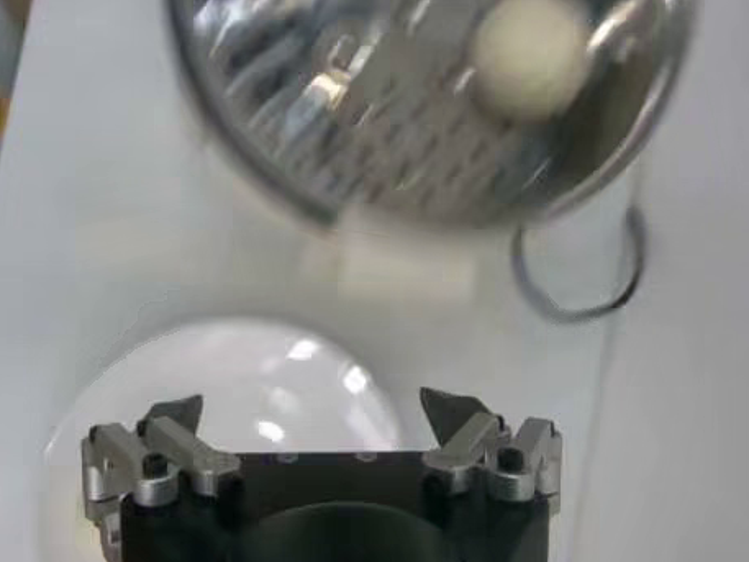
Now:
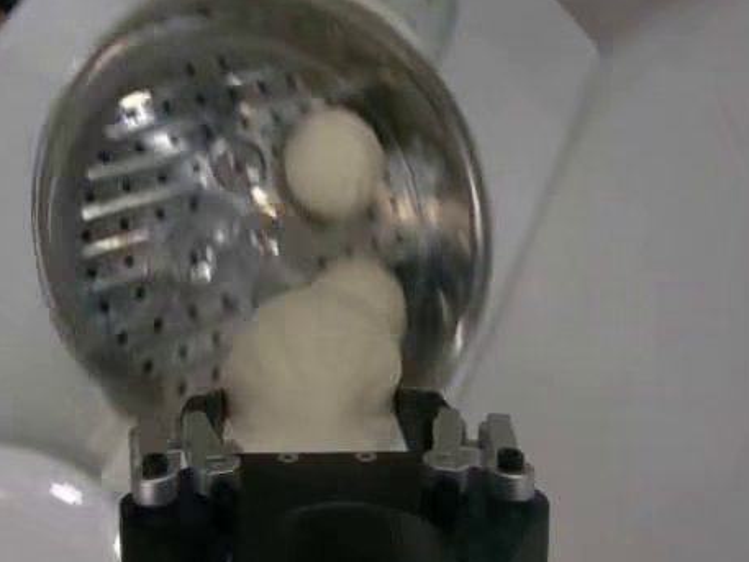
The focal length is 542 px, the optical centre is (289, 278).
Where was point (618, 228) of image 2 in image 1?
out of view
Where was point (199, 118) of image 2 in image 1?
out of view
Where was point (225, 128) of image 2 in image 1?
out of view
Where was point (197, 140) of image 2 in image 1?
out of view
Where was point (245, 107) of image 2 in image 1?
out of view
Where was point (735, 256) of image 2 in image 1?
out of view
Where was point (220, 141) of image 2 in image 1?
out of view
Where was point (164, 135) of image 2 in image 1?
out of view
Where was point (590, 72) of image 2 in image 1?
out of view
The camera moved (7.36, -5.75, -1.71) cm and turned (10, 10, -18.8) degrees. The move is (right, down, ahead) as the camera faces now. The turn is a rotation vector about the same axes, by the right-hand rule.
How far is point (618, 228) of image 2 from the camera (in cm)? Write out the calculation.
In image 1: out of view, so can't triangulate
Estimated depth ≈ 58.9 cm
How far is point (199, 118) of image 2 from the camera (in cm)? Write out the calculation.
In image 1: out of view, so can't triangulate
Estimated depth ≈ 37.9 cm
